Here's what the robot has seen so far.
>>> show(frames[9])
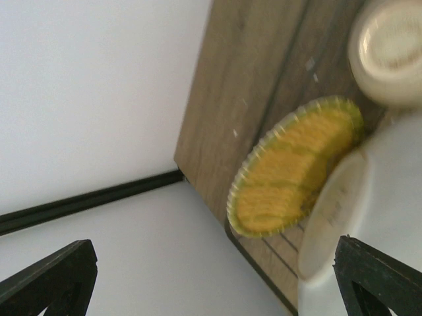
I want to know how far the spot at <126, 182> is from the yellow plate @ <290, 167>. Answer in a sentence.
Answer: The distance from the spot at <126, 182> to the yellow plate @ <290, 167> is 19.1 inches.
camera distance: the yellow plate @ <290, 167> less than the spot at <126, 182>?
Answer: Yes.
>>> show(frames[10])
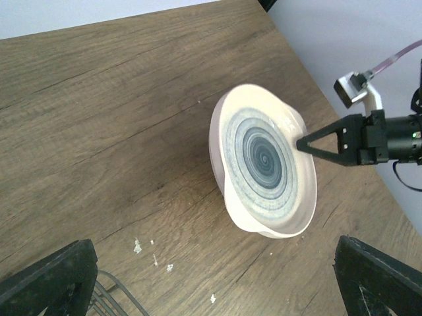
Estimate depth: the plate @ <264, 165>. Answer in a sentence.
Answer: In camera coordinates, the plate @ <264, 165> has a depth of 12.5 inches.
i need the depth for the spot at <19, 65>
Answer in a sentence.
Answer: The depth at the spot at <19, 65> is 11.7 inches.
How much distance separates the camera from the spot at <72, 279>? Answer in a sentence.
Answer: The distance from the camera to the spot at <72, 279> comes out to 3.1 inches.
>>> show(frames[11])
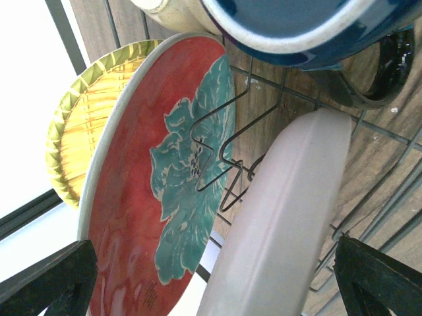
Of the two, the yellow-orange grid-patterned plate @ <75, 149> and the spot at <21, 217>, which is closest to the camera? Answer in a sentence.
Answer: When the yellow-orange grid-patterned plate @ <75, 149> and the spot at <21, 217> are compared by distance to the camera, the closer is the yellow-orange grid-patterned plate @ <75, 149>.
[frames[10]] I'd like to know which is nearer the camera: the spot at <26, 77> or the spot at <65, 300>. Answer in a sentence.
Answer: In the comparison between the spot at <26, 77> and the spot at <65, 300>, the closer to the camera is the spot at <65, 300>.
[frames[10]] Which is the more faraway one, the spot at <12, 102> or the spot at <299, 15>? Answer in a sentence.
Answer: Measured from the camera, the farther of the spot at <12, 102> and the spot at <299, 15> is the spot at <299, 15>.
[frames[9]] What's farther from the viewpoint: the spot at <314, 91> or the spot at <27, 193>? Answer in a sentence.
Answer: Of the spot at <314, 91> and the spot at <27, 193>, the one sitting further away is the spot at <27, 193>.
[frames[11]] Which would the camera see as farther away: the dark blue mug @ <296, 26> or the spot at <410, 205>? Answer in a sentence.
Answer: Of the two, the dark blue mug @ <296, 26> and the spot at <410, 205>, the farther is the spot at <410, 205>.
